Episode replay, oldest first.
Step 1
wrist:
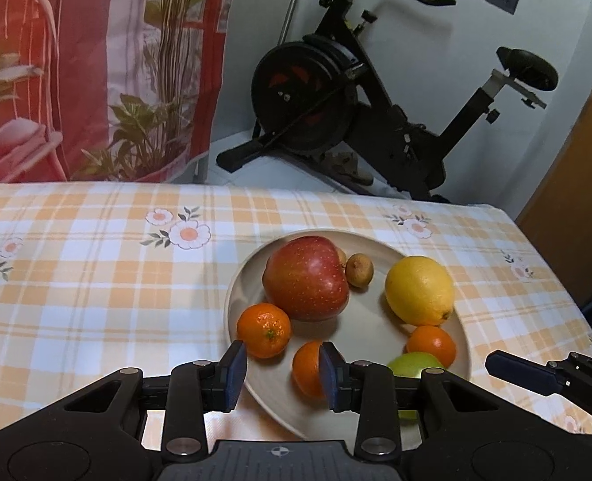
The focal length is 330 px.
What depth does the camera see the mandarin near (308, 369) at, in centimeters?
19
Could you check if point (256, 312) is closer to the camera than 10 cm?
no
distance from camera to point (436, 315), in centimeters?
24
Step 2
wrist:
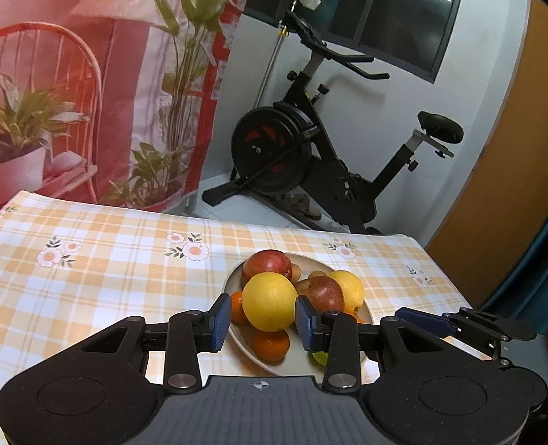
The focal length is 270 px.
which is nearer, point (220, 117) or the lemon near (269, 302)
lemon near (269, 302)
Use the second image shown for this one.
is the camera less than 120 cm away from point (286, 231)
yes
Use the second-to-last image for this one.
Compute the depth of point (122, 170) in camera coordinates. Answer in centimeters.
66
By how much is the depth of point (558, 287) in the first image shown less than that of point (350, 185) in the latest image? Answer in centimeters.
63
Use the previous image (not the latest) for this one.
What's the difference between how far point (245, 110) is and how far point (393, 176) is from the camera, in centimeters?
28
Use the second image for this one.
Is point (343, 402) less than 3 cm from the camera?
no
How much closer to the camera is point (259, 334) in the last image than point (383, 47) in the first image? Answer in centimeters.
94
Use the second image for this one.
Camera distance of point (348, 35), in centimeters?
132
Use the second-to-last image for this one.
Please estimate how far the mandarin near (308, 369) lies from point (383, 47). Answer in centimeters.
141
